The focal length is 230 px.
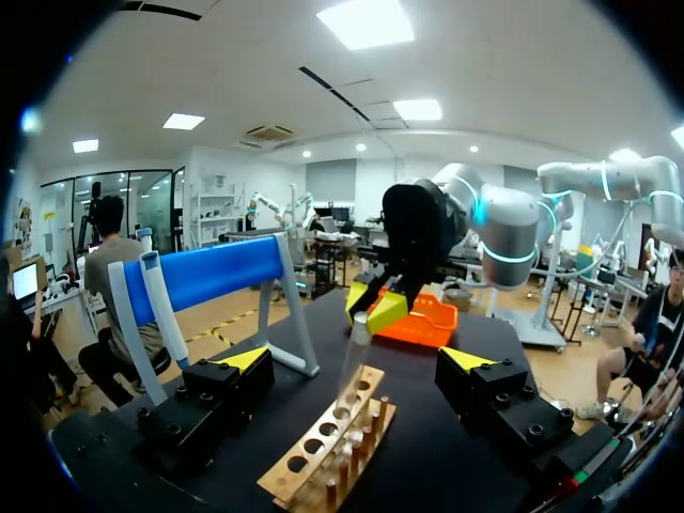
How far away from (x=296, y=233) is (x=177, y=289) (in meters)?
2.899

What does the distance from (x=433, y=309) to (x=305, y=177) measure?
21.176 ft

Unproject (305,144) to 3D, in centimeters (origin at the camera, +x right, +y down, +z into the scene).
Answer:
(-98.0, -252.3, 411.9)

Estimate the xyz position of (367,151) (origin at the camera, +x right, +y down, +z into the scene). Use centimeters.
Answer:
(32.5, -263.6, 467.6)

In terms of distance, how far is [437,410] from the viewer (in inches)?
12.46

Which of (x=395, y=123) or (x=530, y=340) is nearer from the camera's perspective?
(x=530, y=340)

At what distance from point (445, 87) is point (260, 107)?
2.436m

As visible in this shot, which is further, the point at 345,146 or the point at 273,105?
the point at 345,146

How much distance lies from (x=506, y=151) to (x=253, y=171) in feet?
17.965

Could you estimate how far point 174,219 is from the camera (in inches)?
167.52

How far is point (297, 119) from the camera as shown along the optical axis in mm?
3028

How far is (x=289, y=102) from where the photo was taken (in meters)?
2.385

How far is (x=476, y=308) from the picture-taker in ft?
8.086

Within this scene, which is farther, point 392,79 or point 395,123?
point 395,123

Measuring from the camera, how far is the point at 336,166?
18.932ft

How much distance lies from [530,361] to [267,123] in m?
4.686

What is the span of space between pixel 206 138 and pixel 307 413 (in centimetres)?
480.2

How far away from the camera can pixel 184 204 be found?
3676mm

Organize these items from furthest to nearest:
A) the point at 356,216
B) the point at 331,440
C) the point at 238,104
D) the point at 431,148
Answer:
the point at 356,216, the point at 431,148, the point at 238,104, the point at 331,440

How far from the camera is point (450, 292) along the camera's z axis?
2328 millimetres

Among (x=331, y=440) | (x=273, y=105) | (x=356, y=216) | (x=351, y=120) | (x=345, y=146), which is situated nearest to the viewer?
(x=331, y=440)

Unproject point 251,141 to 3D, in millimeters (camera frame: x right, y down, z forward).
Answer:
(-2091, -2604, 3841)

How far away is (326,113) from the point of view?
9.426ft
